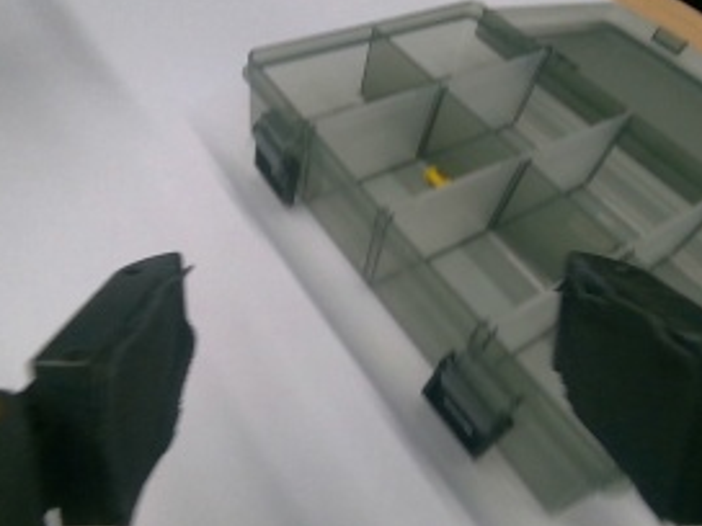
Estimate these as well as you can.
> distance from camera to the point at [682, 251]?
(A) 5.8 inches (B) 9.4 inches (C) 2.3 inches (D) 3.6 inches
(B) 9.4 inches
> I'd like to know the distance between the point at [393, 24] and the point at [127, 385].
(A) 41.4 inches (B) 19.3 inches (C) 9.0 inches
(C) 9.0 inches
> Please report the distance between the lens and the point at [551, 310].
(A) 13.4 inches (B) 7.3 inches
(B) 7.3 inches
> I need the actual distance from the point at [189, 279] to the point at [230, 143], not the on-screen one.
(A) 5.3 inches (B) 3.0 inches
(B) 3.0 inches
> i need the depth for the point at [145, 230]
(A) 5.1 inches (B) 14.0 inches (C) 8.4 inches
(C) 8.4 inches
